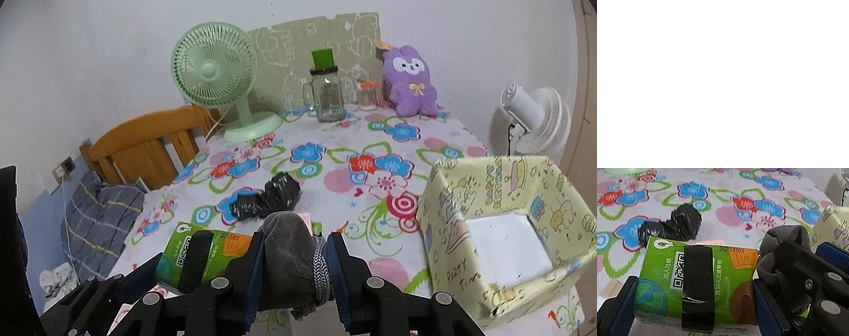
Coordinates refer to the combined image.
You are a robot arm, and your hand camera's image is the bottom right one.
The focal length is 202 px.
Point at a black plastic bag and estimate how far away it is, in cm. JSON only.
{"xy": [673, 225], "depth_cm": 30.5}
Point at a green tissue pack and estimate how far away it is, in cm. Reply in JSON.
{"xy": [695, 277], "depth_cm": 11.0}
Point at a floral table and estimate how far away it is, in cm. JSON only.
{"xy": [659, 195], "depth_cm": 42.8}
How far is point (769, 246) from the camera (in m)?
0.122
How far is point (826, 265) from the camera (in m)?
0.078
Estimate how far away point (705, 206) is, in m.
0.401
